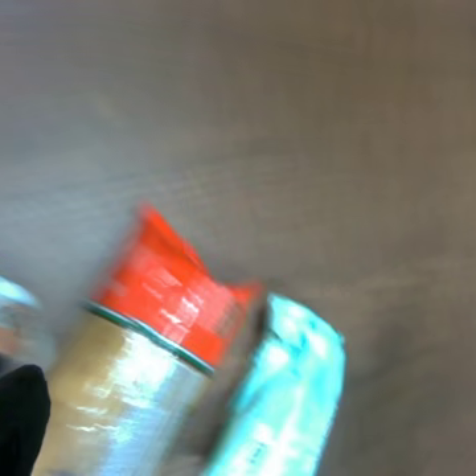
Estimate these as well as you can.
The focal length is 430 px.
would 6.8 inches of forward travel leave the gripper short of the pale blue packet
No

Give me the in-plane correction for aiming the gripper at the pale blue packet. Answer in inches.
Right 0.4 inches, down 5.6 inches

